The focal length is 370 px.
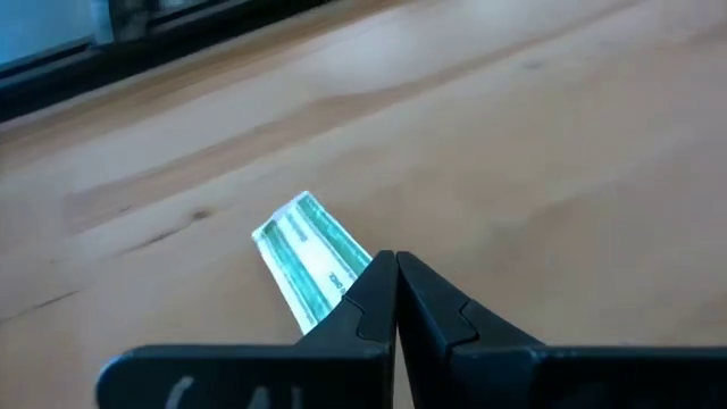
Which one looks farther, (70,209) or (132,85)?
(132,85)

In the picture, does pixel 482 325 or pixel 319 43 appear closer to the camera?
pixel 482 325

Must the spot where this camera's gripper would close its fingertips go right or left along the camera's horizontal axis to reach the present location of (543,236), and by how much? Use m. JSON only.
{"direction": "right", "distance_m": 0.070}

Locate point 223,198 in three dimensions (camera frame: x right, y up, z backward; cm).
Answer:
(-7.2, 0.5, -18.5)

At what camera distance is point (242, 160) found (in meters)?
0.195

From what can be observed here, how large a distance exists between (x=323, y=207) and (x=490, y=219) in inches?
3.11

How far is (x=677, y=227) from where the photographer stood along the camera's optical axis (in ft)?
0.533

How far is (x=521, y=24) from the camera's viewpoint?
0.223 meters

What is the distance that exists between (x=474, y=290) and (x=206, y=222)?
130 mm

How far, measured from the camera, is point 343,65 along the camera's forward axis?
0.718 feet

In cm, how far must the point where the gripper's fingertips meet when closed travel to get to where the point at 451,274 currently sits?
5.9

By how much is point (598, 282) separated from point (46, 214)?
26.9cm

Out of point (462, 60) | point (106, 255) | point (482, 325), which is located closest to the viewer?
point (482, 325)

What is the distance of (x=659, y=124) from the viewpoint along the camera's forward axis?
0.611ft

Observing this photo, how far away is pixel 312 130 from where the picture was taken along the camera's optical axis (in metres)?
0.200

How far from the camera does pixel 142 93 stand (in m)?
0.221

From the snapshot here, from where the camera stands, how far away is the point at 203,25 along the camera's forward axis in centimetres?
22.5

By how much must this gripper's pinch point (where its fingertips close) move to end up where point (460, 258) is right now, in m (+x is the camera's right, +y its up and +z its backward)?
(0.032, -0.003, -0.054)

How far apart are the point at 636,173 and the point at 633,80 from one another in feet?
0.199

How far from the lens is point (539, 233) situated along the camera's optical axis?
0.166 metres

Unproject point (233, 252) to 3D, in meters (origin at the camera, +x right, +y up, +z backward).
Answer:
(-0.062, -0.021, -0.172)

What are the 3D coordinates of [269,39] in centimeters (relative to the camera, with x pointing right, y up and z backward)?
(-6.1, 10.8, -23.3)

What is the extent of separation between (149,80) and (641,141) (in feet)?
0.918

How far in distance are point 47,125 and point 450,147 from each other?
0.770ft

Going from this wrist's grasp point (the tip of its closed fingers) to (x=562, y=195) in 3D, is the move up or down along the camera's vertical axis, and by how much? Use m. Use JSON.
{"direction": "up", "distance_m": 0.025}

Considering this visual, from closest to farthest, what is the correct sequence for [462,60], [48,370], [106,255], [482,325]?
[482,325] → [48,370] → [106,255] → [462,60]
